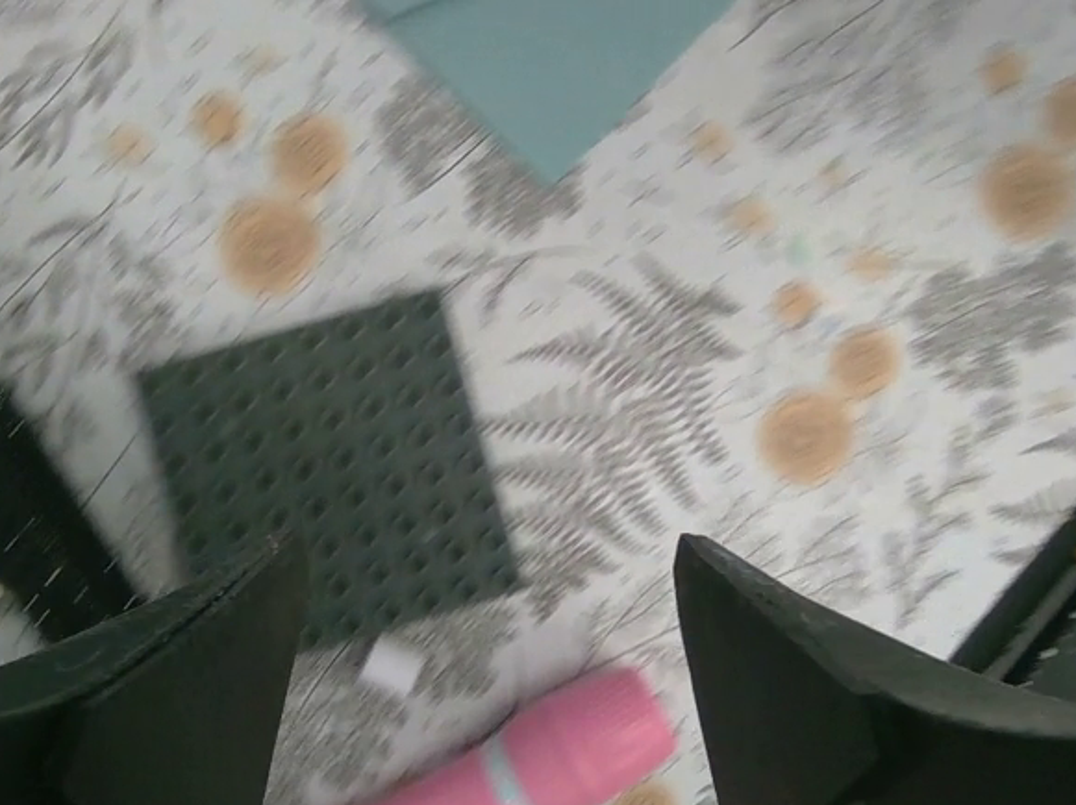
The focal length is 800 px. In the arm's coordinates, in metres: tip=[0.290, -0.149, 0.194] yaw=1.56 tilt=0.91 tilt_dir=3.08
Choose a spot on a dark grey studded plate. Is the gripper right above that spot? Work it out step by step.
Dark grey studded plate: pixel (310, 421)
Where the gripper would land: (458, 514)
Error right in the picture: about -0.058 m
Error up in the picture: about 0.036 m
Picture right, in the arm's axes = (cos(yaw), sin(yaw)) = (cos(1.56), sin(1.56)) = (0.011, 1.000)
Picture up, in the arm's axes = (-sin(yaw), cos(yaw)) = (-1.000, 0.011)
Move = error right * picture right + error up * picture up = -0.058 * (0.011, 1.000) + 0.036 * (-1.000, 0.011) = (-0.037, -0.058) m
New position = tip + move = (0.290, -0.149) + (-0.037, -0.058) = (0.253, -0.207) m
Length of the move = sqrt((-0.037)^2 + (-0.058)^2) = 0.069 m
Lined up (within 0.02 m)? 0.069 >= 0.02, so no
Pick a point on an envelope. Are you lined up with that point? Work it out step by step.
Envelope: pixel (549, 63)
Where the gripper would land: (458, 514)
Error right in the picture: about 0.036 m
Error up in the picture: about 0.186 m
Picture right, in the arm's axes = (cos(yaw), sin(yaw)) = (cos(1.56), sin(1.56)) = (0.011, 1.000)
Picture up, in the arm's axes = (-sin(yaw), cos(yaw)) = (-1.000, 0.011)
Move = error right * picture right + error up * picture up = 0.036 * (0.011, 1.000) + 0.186 * (-1.000, 0.011) = (-0.186, 0.038) m
New position = tip + move = (0.290, -0.149) + (-0.186, 0.038) = (0.104, -0.111) m
Length of the move = sqrt((-0.186)^2 + 0.038^2) = 0.190 m
Lined up (within 0.02 m)? 0.190 >= 0.02, so no
